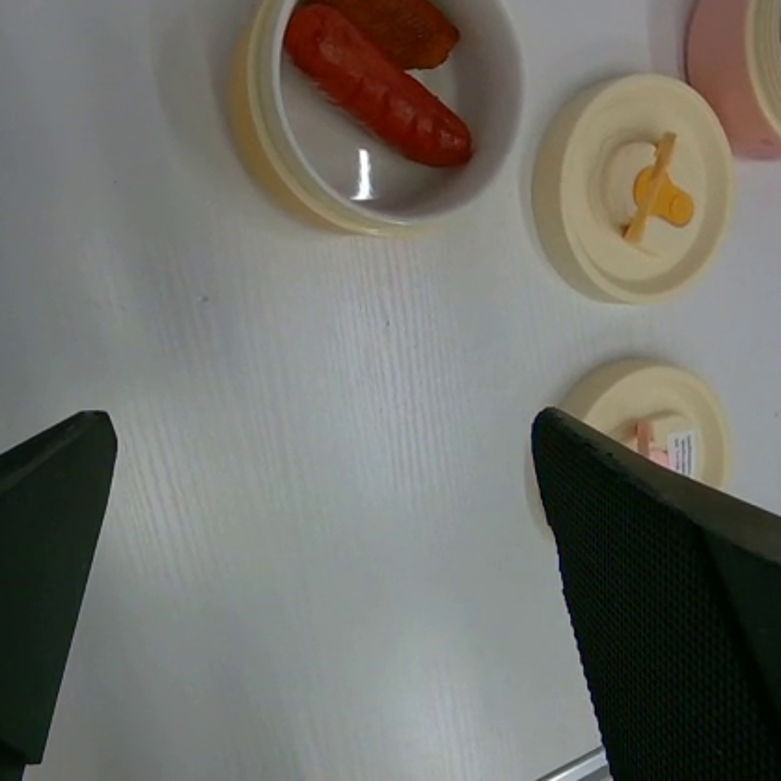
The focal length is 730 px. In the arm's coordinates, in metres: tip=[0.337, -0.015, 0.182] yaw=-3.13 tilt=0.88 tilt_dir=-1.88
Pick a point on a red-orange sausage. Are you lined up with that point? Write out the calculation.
Red-orange sausage: pixel (328, 49)
Going straight down, the gripper lands at: (181, 362)
Offset right in the picture ≈ 0.045 m
Offset up in the picture ≈ 0.115 m
Picture right, in the arm's axes = (cos(yaw), sin(yaw)) = (cos(-3.13), sin(-3.13)) = (-1.000, -0.012)
Picture up, in the arm's axes = (-sin(yaw), cos(yaw)) = (0.012, -1.000)
Move = offset right × picture right + offset up × picture up = 0.045 × (-1.000, -0.012) + 0.115 × (0.012, -1.000) = (-0.044, -0.116) m
Goal = tip + move = (0.337, -0.015) + (-0.044, -0.116) = (0.293, -0.131) m
Distance to move = √((-0.044)² + (-0.116)²) = 0.124 m
Lined up (within 0.02 m)? 0.124 ≥ 0.02, so no
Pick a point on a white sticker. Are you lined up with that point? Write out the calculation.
White sticker: pixel (681, 444)
Going straight down, the gripper lands at: (181, 362)
Offset right in the picture ≈ 0.265 m
Offset up in the picture ≈ -0.054 m
Picture right, in the arm's axes = (cos(yaw), sin(yaw)) = (cos(-3.13), sin(-3.13)) = (-1.000, -0.012)
Picture up, in the arm's axes = (-sin(yaw), cos(yaw)) = (0.012, -1.000)
Move = offset right × picture right + offset up × picture up = 0.265 × (-1.000, -0.012) + (-0.054) × (0.012, -1.000) = (-0.266, 0.051) m
Goal = tip + move = (0.337, -0.015) + (-0.266, 0.051) = (0.071, 0.036) m
Distance to move = √((-0.266)² + 0.051²) = 0.271 m
Lined up (within 0.02 m)? 0.271 ≥ 0.02, so no
